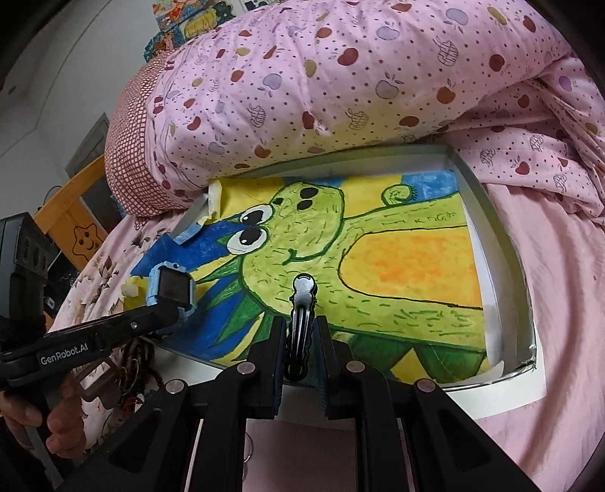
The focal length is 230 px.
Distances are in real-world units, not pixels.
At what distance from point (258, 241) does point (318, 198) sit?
0.085 m

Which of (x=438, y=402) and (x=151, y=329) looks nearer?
(x=438, y=402)

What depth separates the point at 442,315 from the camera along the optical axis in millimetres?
128

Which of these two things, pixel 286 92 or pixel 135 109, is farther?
pixel 135 109

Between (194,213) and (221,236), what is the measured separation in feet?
0.232

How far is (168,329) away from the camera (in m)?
0.161

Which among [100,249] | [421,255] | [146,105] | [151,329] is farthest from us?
[100,249]

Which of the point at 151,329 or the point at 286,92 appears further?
the point at 286,92

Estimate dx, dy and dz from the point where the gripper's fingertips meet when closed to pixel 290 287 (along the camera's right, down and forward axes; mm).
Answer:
(-8, -17, 62)

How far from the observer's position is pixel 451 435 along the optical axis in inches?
1.77

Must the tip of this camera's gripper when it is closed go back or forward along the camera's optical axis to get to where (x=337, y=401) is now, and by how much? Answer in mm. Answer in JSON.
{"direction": "back", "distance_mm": 64}

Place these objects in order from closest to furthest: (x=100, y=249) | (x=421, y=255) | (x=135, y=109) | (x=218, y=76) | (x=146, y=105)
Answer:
1. (x=421, y=255)
2. (x=218, y=76)
3. (x=146, y=105)
4. (x=135, y=109)
5. (x=100, y=249)

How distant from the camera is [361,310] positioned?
0.156m

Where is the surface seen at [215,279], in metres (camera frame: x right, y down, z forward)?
(-0.086, 0.016, 0.232)

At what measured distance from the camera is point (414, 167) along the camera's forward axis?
230mm

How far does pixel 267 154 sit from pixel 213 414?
0.241 meters

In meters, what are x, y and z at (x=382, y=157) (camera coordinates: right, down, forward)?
(0.099, -0.125, 0.241)

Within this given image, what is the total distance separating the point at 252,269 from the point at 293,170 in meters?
0.148

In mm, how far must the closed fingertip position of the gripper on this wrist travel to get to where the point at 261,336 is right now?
53

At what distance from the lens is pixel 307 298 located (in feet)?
0.391

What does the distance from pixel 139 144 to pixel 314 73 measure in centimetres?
29.1

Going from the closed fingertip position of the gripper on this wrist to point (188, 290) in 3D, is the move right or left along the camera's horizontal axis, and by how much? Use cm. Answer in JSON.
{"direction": "left", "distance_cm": 9.2}

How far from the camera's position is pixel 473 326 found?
0.113 m

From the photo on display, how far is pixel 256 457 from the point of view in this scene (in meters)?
0.108

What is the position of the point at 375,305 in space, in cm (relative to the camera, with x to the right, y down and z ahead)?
(5.4, 2.9, 15.4)

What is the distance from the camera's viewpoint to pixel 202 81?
8.60 inches
